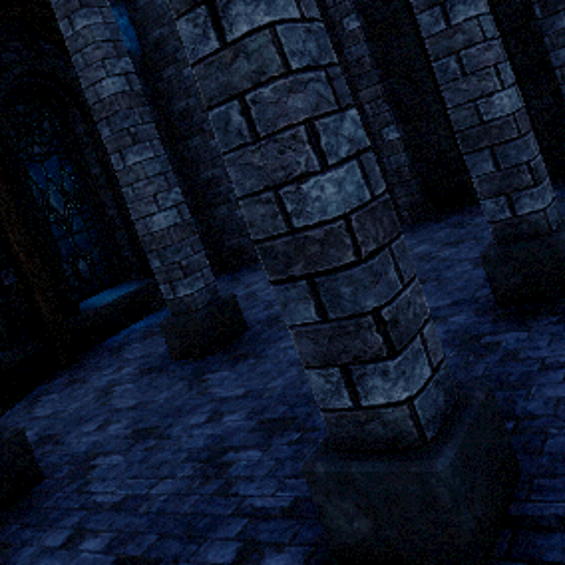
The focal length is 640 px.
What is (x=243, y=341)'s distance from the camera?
7.56 meters

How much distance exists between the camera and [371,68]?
33.5 feet

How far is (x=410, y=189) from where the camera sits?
10.6 metres

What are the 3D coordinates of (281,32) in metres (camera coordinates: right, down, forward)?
(0.00, -1.01, 2.44)

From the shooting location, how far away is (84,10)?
6.82 metres

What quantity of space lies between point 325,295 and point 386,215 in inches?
18.1

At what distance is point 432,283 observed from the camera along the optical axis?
6965 mm

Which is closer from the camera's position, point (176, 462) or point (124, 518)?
point (124, 518)

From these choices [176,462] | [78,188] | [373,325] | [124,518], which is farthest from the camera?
[78,188]

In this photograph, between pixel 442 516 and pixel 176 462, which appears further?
pixel 176 462

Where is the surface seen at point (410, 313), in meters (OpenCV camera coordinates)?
(0.56, 0.12, 2.80)

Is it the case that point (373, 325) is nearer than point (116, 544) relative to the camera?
Yes

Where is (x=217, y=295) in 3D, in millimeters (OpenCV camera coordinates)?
(-778, 109, 7744)

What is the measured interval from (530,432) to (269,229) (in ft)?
6.28

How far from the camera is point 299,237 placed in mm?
2651

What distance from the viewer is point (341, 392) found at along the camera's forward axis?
112 inches

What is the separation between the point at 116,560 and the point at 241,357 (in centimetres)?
319

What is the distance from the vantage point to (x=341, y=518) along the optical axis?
2.97m

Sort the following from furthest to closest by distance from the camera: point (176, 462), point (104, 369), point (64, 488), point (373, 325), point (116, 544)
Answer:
point (104, 369), point (64, 488), point (176, 462), point (116, 544), point (373, 325)

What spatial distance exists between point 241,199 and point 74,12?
535 cm

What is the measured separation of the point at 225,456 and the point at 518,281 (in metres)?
2.71

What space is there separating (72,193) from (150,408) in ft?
20.1

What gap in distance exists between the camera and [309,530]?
347 centimetres
